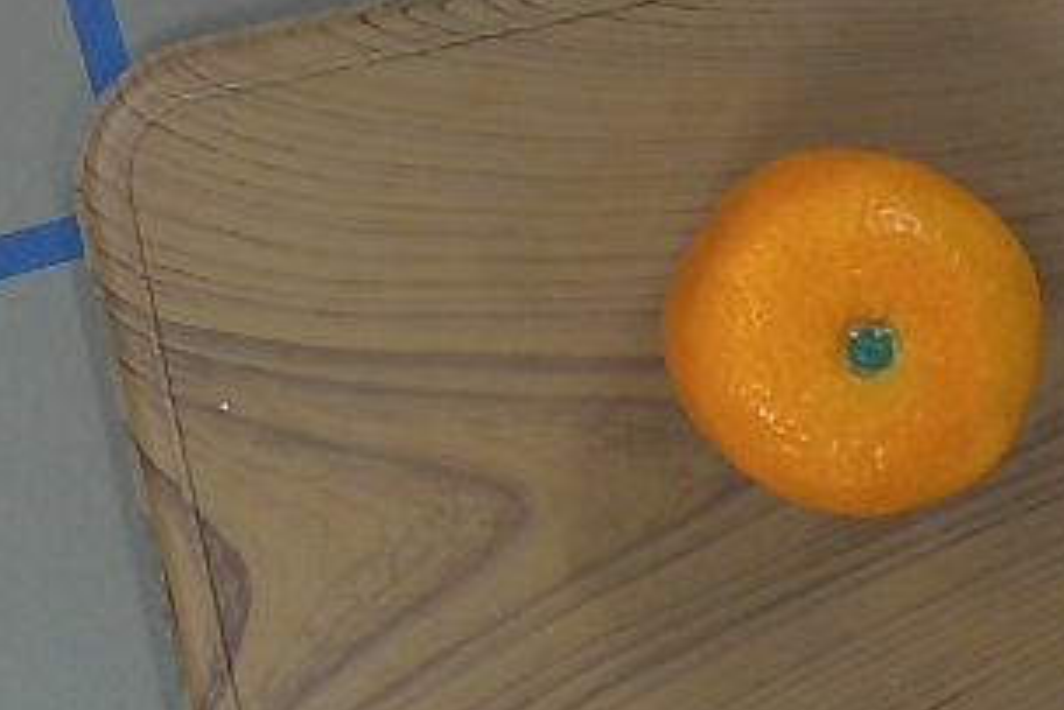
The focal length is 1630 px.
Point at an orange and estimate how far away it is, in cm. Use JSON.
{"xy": [855, 309], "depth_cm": 30.2}
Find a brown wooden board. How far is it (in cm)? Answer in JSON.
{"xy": [544, 690], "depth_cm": 36.1}
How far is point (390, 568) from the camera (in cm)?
36.3
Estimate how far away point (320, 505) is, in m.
0.363
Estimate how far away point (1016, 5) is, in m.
0.347
